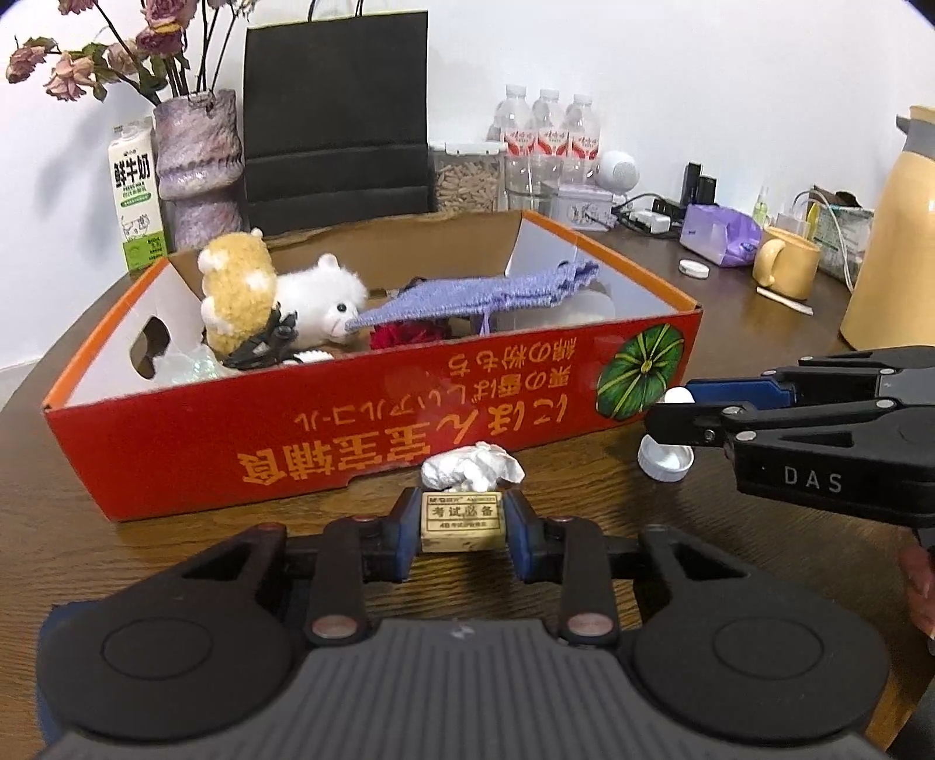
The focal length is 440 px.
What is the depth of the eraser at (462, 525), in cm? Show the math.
Actual span ≈ 2.2 cm
Endpoints: (462, 492), (463, 551)
Span in the image = √((463 − 462)² + (551 − 492)²) = 59 px
Depth = focal length × actual span / span in the image = 440 × 2.2 / 59 = 16.4 cm
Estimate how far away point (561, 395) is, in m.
0.207
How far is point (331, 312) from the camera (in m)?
0.288
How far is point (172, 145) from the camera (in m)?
0.422
